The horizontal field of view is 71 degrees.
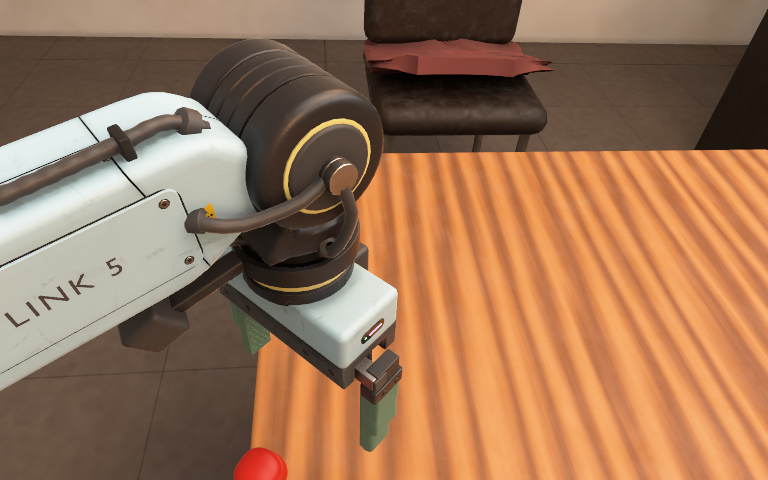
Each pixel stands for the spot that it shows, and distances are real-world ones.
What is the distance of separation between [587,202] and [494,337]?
38.3 centimetres

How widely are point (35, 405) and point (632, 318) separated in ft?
4.864

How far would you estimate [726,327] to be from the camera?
792 millimetres

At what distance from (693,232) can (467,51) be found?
91.4cm

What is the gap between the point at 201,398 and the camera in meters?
1.486

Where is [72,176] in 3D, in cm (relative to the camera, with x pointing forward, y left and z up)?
(18.5, 10.6, 2.2)

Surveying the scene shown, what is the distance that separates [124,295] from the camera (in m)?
0.210

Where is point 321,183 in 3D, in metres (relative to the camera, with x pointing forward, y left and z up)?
(0.226, 0.026, 0.024)

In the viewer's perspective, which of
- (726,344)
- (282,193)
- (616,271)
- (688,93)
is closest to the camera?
(282,193)

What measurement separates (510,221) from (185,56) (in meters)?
2.634

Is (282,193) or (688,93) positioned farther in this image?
(688,93)

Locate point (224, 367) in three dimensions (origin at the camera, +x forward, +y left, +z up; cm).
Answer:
(156.2, 45.9, -36.7)

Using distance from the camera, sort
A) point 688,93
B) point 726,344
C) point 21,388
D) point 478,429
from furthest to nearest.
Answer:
point 688,93, point 21,388, point 726,344, point 478,429

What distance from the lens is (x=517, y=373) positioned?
714 mm

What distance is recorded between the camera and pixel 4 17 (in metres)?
3.005

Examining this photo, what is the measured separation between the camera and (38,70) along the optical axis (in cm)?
279.1

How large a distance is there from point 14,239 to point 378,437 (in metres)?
0.257

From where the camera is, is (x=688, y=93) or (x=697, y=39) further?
(x=697, y=39)

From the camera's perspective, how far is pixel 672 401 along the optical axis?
69.6 centimetres

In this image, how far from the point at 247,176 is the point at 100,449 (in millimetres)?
1435

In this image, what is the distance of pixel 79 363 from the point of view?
5.070 ft

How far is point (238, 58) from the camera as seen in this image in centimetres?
23.6

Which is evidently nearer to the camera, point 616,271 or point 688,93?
point 616,271
